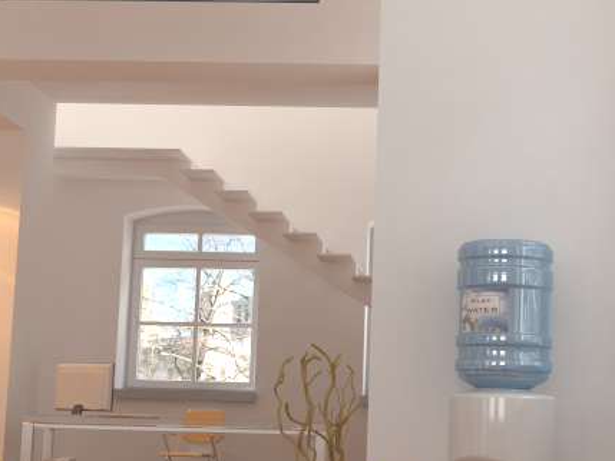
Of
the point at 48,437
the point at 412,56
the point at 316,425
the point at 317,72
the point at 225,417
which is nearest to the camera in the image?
the point at 412,56

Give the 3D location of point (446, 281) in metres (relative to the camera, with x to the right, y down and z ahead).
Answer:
(0.58, 0.21, 5.24)

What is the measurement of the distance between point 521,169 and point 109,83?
225 inches

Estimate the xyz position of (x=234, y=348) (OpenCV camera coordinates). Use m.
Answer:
(-0.79, 1.29, 13.92)

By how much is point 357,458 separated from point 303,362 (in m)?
6.34

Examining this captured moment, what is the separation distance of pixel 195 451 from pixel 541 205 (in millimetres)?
6579

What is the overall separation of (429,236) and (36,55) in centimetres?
386

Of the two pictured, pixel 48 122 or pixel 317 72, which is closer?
pixel 317 72

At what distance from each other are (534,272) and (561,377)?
0.58m

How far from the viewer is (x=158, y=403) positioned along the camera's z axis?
11808 millimetres

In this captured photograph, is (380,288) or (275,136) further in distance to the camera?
(275,136)

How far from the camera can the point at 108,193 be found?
12.2 metres

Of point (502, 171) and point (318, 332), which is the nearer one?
point (502, 171)

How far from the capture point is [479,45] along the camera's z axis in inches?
212

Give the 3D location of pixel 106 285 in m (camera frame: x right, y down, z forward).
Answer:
(-1.86, 0.52, 12.03)

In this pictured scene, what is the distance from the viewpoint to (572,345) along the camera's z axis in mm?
5138

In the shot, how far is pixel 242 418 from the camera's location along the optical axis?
11687 millimetres

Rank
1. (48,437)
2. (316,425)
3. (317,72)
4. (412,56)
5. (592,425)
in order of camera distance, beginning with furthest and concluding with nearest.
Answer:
(48,437) → (316,425) → (317,72) → (412,56) → (592,425)

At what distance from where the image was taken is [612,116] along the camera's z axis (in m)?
5.26

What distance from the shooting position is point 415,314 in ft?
17.2

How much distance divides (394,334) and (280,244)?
19.7 feet

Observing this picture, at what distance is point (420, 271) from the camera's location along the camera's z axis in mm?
5261

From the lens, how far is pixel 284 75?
327 inches
